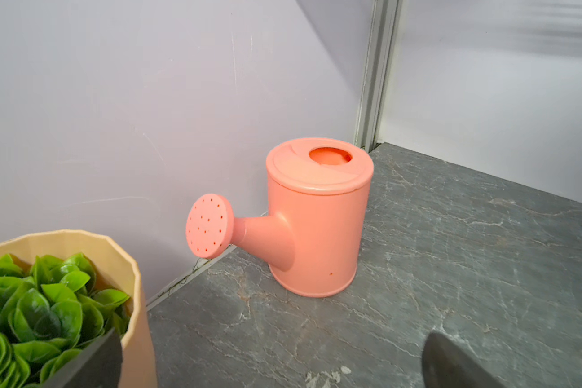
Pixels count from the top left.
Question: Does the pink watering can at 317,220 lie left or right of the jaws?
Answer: The answer is right.

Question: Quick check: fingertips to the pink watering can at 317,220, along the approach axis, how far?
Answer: Approximately 5.8 in.

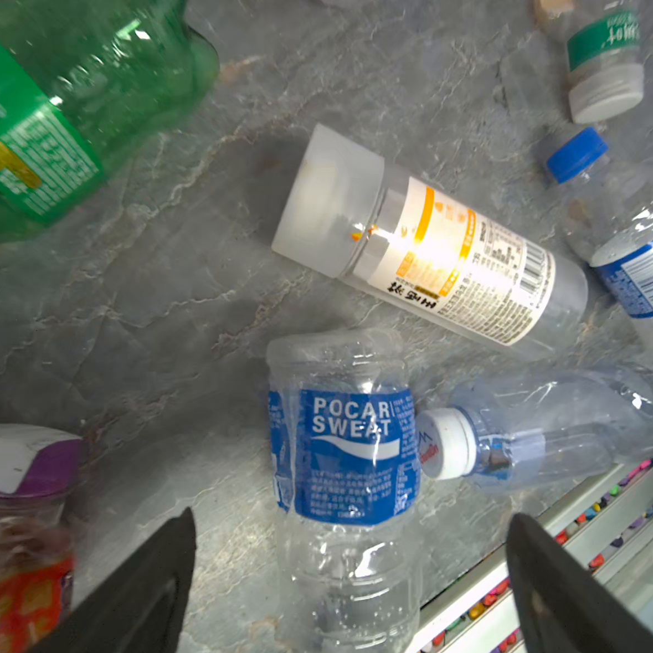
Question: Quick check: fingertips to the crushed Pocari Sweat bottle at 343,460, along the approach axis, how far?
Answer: Approximately 1.7 in.

